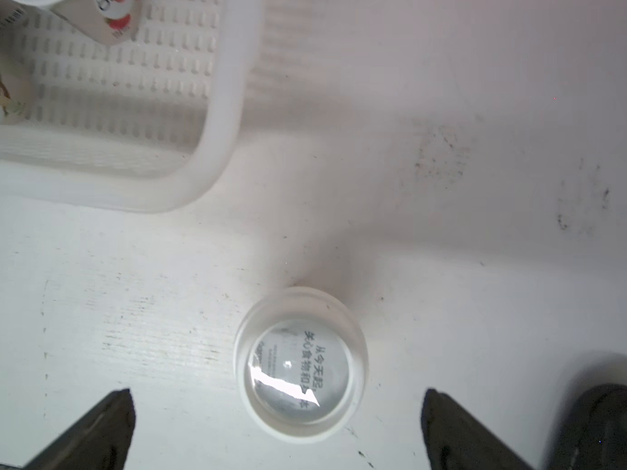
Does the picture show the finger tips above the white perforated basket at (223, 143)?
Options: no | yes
no
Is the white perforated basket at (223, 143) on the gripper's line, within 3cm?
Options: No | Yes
No
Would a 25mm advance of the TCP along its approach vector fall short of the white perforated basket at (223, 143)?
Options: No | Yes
Yes
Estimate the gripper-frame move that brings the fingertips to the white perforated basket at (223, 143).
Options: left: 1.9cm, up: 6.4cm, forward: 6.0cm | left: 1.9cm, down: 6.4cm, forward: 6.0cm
left: 1.9cm, up: 6.4cm, forward: 6.0cm
